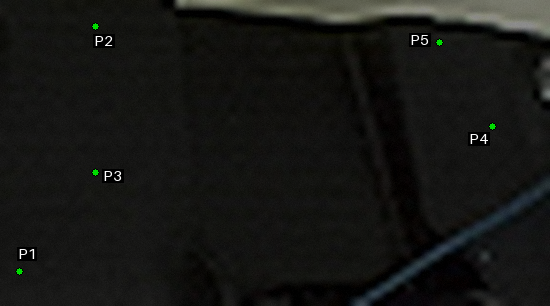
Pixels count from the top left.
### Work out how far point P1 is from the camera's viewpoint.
15.9in

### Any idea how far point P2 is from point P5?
12.0in

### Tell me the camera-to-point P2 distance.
18.7in

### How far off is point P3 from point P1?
3.2in

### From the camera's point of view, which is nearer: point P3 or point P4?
point P3

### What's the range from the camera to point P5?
24.7in

